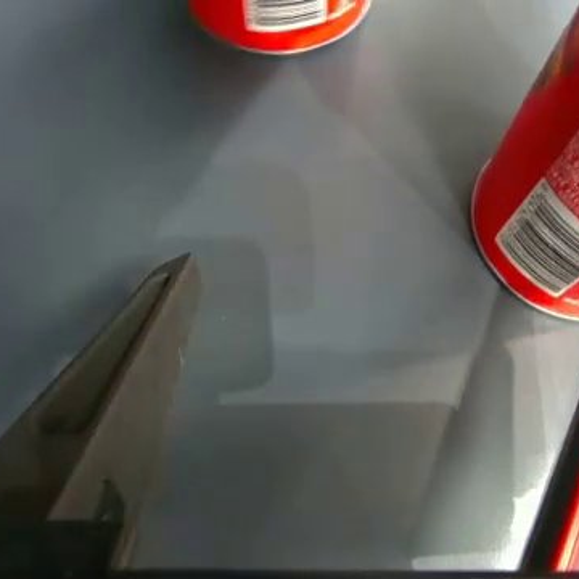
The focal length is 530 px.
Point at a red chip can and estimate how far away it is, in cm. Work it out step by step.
Pixel: (274, 26)
Edges: (203, 27), (356, 27)
Span in pixels = 356 - 203 = 153 px
Physical span ≈ 5.0 cm
Depth = focal length × physical span / span in pixels = 530 × 5.0 / 153 = 17.3 cm
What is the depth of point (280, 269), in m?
0.15
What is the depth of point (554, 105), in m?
0.11
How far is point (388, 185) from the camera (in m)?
0.17
